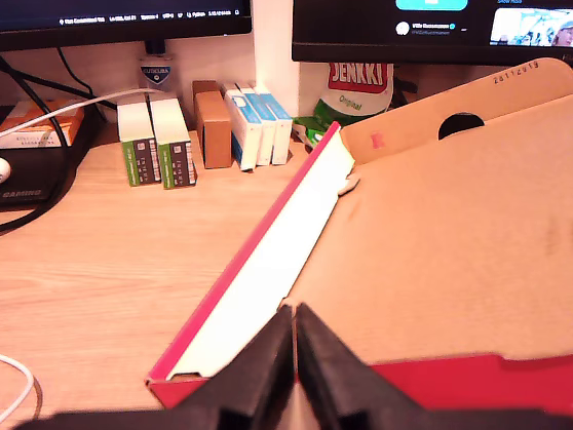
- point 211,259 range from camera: 0.364m.
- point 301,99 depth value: 0.608m.
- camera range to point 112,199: 0.439m.
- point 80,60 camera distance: 0.562m.
